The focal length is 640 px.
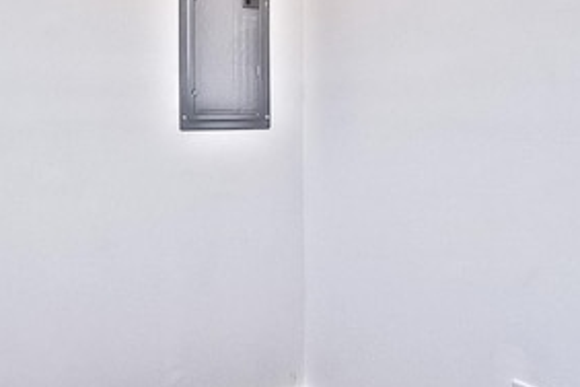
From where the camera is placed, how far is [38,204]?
1.84m

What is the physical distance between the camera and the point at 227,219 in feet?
7.48

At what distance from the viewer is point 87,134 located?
75.3 inches

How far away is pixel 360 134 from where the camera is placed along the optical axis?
89.2 inches

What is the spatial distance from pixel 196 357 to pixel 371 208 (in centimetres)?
78

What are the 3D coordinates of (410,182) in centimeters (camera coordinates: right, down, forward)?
(36, -5, 213)

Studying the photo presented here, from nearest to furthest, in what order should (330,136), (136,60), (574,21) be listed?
(574,21) < (136,60) < (330,136)

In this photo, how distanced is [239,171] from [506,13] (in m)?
0.99

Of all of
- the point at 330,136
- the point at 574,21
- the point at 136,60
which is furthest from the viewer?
the point at 330,136

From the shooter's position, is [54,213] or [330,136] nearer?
[54,213]

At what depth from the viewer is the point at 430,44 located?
2.01m

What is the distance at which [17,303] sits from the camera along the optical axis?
72.6 inches

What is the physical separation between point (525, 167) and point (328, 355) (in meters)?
1.05

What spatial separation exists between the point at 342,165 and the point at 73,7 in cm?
108

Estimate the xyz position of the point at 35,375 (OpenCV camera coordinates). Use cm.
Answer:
(-76, 54, 191)

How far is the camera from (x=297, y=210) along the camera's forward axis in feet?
8.16

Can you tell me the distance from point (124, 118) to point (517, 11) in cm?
116

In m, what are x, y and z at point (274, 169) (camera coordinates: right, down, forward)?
(-0.07, -0.09, 2.39)

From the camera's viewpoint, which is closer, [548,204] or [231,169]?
[548,204]

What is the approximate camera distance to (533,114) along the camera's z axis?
70.5 inches

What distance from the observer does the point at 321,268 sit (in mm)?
2469

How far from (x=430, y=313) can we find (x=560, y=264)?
0.46 metres
